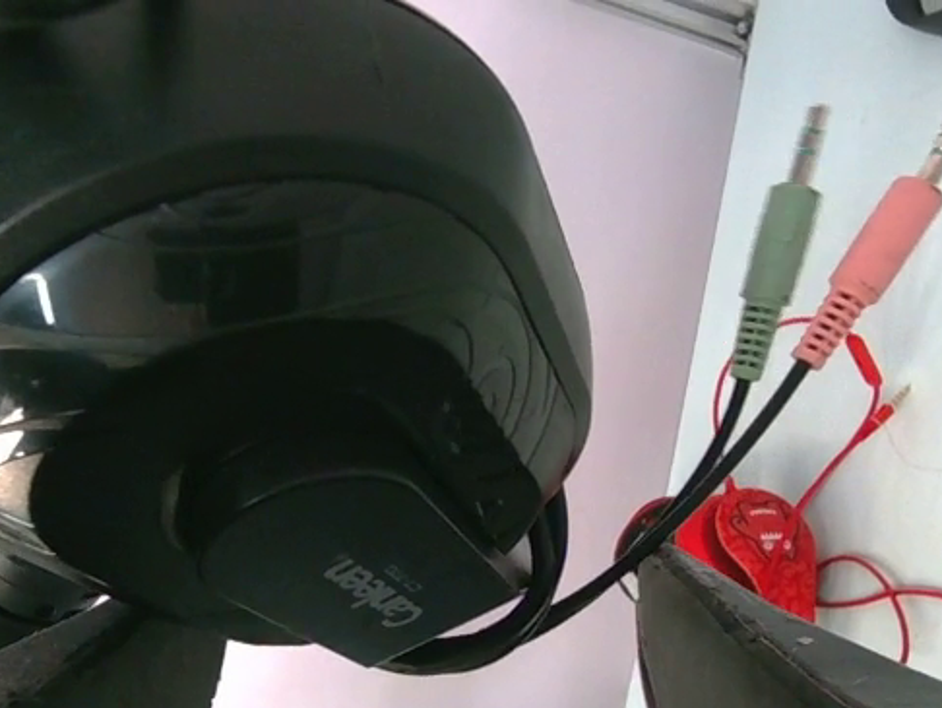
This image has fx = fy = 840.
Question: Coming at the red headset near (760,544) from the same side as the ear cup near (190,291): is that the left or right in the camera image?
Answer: left

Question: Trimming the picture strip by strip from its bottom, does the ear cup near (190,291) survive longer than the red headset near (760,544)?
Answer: yes

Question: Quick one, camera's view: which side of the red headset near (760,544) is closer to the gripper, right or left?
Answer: left

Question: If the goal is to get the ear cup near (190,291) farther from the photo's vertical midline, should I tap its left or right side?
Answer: right

